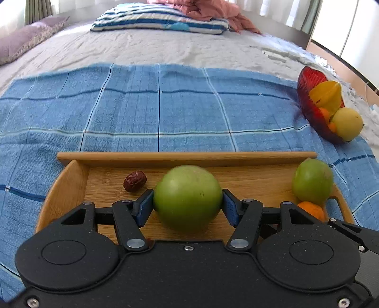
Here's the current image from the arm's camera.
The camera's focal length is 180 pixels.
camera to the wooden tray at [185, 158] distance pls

approximately 0.200 m

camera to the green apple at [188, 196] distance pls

approximately 0.120 m

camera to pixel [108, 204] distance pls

approximately 0.166 m

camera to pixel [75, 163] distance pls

approximately 0.172 m

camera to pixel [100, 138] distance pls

approximately 0.220 m

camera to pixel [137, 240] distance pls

approximately 0.061 m

